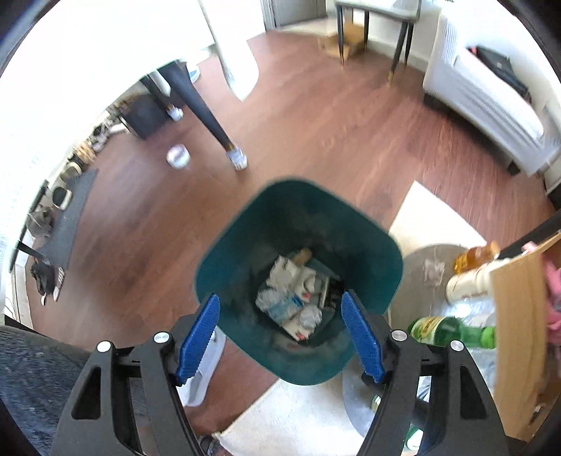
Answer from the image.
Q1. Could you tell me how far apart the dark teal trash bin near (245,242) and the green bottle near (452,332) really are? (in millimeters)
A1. 355 mm

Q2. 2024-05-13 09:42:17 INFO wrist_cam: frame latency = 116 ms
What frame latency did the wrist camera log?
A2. 116 ms

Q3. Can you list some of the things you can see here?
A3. A dark teal bin, crumpled trash, a green bottle, shoes, a chair and a wooden floor

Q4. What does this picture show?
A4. It shows a view looking down past a black gripper at a dark bin with some trash in it, standing on a wooden floor in a room with furniture and shoes.

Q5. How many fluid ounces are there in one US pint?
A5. 16 fluid ounces

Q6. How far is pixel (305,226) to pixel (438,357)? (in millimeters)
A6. 353 mm

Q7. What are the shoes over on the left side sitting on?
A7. A dark grey mat

